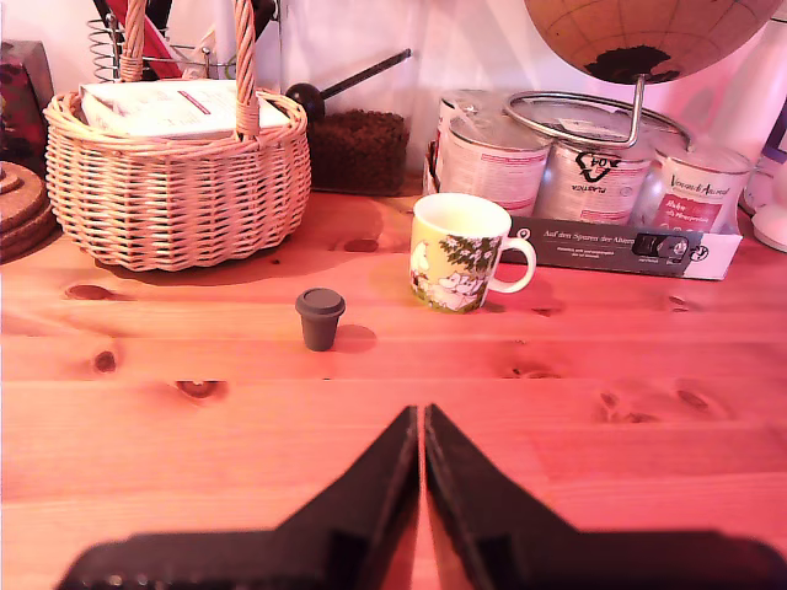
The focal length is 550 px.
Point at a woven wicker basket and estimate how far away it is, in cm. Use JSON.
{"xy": [178, 184], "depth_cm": 41.7}
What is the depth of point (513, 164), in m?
0.507
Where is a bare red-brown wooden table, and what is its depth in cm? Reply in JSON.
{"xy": [640, 370], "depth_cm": 44.3}
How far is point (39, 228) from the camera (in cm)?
49.4
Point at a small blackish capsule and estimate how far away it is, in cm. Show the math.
Position in the image: (321, 317)
Edge pixels: (320, 288), (320, 350)
Apparent size = 350 - 288 = 62 px
Real size ≈ 4.7 cm
Distance = focal length * real size / apparent size = 550 * 4.7 / 62 = 41.7 cm
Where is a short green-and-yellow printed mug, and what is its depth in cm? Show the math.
Position in the image: (458, 252)
Edge pixels: (411, 252), (534, 252)
Apparent size = 534 - 411 = 123 px
Real size ≈ 10.1 cm
Distance = focal length * real size / apparent size = 550 * 10.1 / 123 = 45.2 cm
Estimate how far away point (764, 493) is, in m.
0.352
